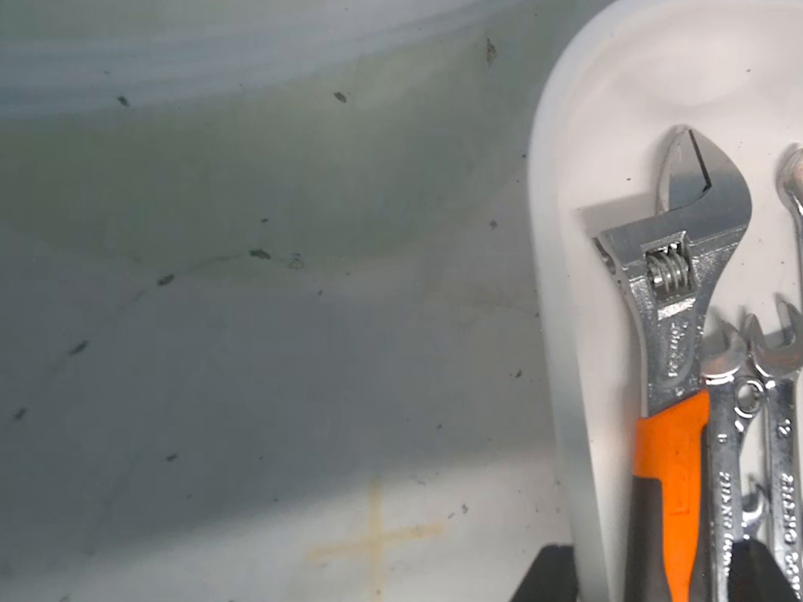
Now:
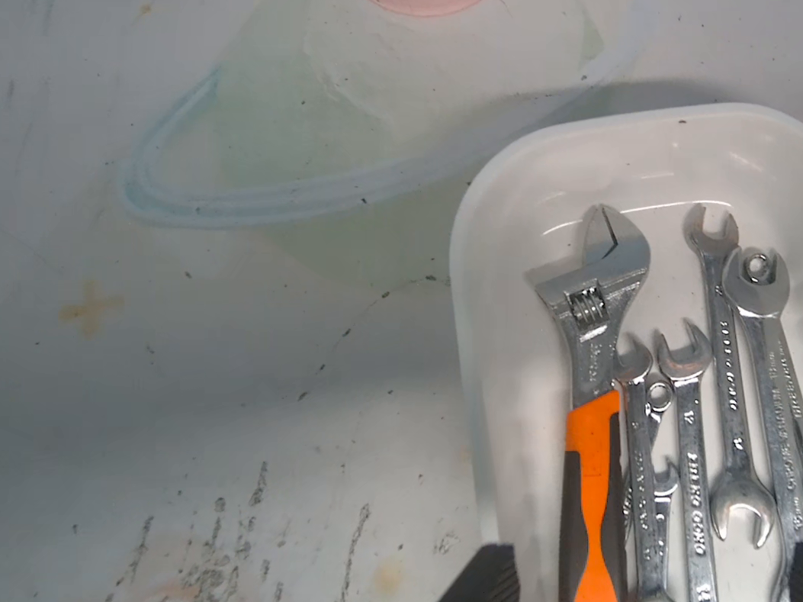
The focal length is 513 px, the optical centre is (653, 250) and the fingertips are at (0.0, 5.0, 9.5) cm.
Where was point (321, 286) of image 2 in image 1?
[23, 258]
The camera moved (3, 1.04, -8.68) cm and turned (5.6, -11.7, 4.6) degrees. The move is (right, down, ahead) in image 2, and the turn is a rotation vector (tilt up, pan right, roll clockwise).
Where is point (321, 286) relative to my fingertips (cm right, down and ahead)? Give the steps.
Same point in image 1: (23, 258)
Lens distortion: small
Without the rotation = (23, 258) rotated by (-5.6, 11.7, -4.6) degrees = (235, 340)
Parallax in x = 235 − 321 = -86 px
Pixels from centre = 235 − 653 = -418 px
Depth = (focal length × move right − pixels from centre × move ahead) ÷ parallax = (513 × 3 − (-418) × (-8.68)) ÷ (-86) = (1539 − 3628.24) ÷ (-86) = -2089.24 ÷ (-86) = 24.3 cm
Right of the camera ≈ -15.7 cm
Down from the camera ≈ 1.5 cm
From the fingertips = (right, down, depth) − fingertips = (-15.7, 1.5, 24.3) − (0.0, 5.0, 9.5) = (-15.7, -3.5, 14.8) cm
Between the fingers? no
